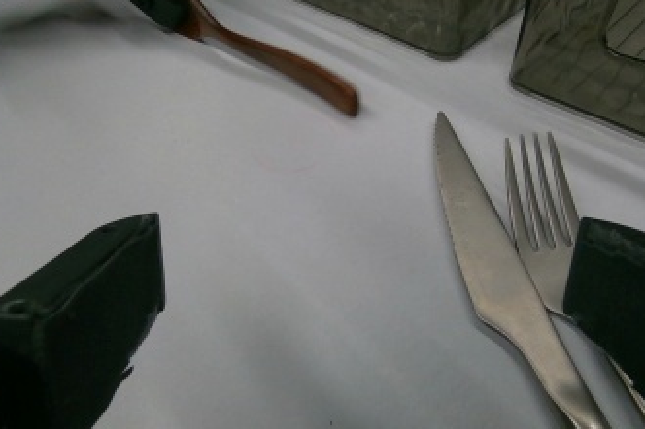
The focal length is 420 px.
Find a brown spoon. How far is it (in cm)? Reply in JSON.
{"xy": [201, 28], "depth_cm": 26.3}
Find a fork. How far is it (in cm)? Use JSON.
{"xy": [544, 224], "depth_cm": 15.1}
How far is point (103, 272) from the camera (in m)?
0.07
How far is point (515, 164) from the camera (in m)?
0.17
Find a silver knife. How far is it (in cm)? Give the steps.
Pixel: (508, 303)
Opposite edges: (470, 297), (524, 269)
Size in the image = sqrt((524 - 470)**2 + (297 - 269)**2) = 61 px
Actual size ~ 2.0 cm
Distance = focal length * actual size / size in the image = 420 * 2.0 / 61 = 13.8 cm
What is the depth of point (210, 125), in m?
0.21
